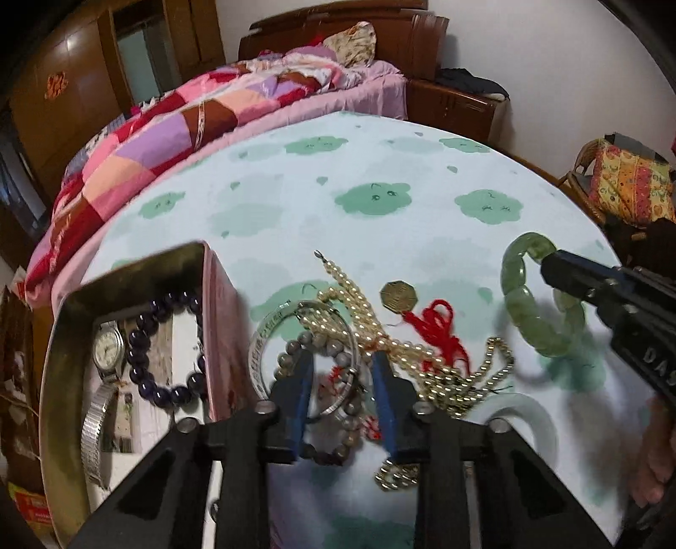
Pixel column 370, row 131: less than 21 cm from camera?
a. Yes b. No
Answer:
b
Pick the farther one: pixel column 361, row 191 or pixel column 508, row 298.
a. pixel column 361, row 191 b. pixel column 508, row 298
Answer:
a
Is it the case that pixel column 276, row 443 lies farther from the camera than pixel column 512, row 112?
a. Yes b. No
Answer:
b
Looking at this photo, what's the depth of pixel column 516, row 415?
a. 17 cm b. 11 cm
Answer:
b
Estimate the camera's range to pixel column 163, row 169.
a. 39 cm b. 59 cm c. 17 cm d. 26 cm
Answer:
b
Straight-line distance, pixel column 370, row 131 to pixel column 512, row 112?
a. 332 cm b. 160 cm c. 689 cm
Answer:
b
